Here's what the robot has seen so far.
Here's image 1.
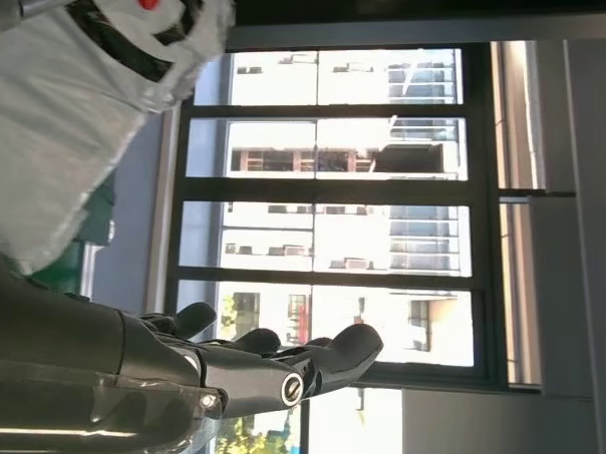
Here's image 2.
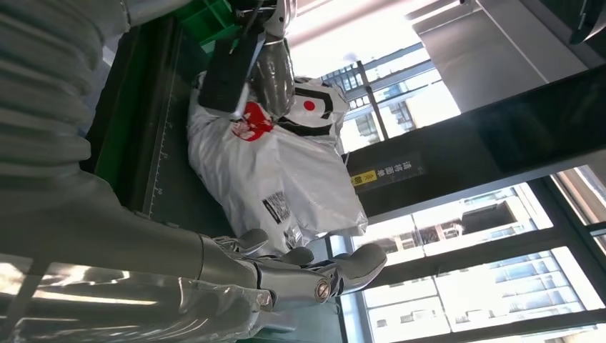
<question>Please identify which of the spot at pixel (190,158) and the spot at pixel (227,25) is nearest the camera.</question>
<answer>The spot at pixel (190,158)</answer>
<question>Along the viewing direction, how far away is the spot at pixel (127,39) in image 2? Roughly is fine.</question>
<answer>41cm</answer>
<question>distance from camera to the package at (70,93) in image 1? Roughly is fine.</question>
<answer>34cm</answer>
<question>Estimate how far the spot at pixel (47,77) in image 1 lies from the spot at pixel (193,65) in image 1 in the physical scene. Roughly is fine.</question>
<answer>12cm</answer>
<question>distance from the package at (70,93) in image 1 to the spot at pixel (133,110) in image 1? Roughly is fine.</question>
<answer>6cm</answer>
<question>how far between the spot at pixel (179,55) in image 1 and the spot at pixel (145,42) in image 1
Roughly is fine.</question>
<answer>3cm</answer>
